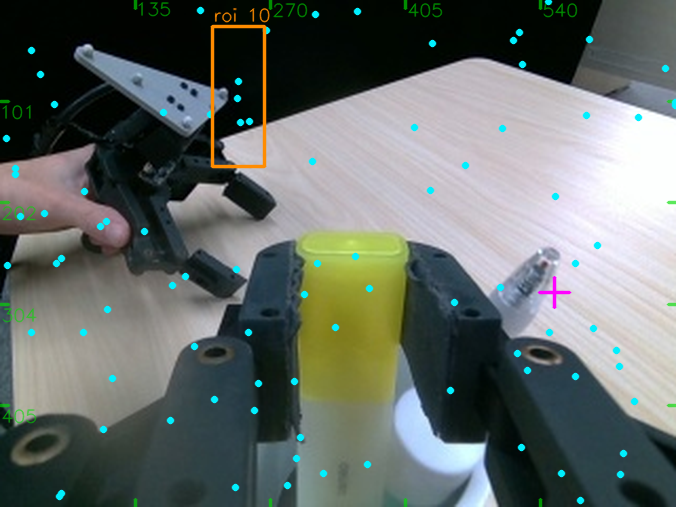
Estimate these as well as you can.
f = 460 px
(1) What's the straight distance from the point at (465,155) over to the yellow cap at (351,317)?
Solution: 37.7 cm
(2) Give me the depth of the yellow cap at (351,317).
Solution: 10.2 cm
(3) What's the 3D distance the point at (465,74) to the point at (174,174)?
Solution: 42.7 cm
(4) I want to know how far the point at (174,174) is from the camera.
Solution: 32.2 cm
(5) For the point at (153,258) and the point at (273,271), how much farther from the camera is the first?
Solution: 18.9 cm
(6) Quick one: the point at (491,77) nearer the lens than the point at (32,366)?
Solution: no
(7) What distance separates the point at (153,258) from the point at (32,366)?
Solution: 11.1 cm
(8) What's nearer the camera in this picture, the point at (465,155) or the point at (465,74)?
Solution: the point at (465,155)
